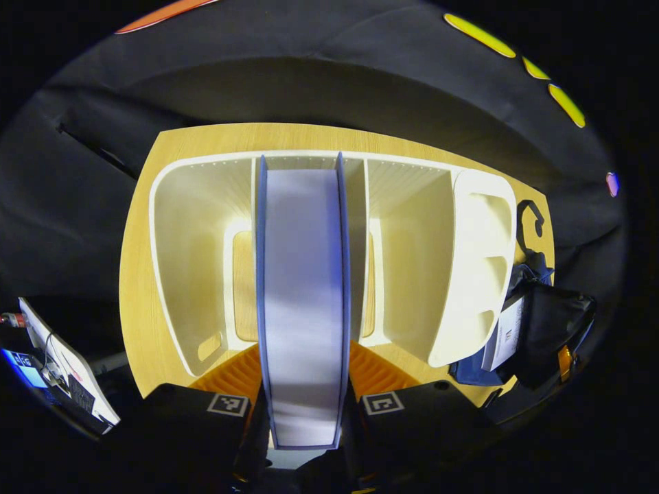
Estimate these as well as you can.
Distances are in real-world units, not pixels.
The estimated distance from point (x=227, y=180) to point (x=408, y=160) is 14.5 centimeters.
The distance separating point (x=135, y=297) and point (x=241, y=189) is roughly 27.5 centimeters.
The depth gap between point (x=241, y=189) and the farther point (x=147, y=191) is 8.1 centimeters.
Comparing point (x=357, y=97) with point (x=408, y=160), the object at greater depth is point (x=357, y=97).
